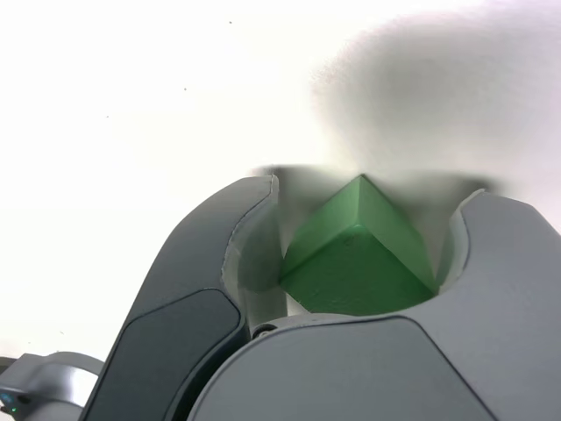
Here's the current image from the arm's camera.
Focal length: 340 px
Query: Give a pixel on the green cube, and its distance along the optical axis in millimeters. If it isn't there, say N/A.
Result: (355, 255), 116 millimeters
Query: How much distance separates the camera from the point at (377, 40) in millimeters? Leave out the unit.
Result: 122
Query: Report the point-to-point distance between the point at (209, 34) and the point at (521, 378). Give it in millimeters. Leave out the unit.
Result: 141
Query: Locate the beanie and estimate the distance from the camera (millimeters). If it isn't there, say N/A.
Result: N/A
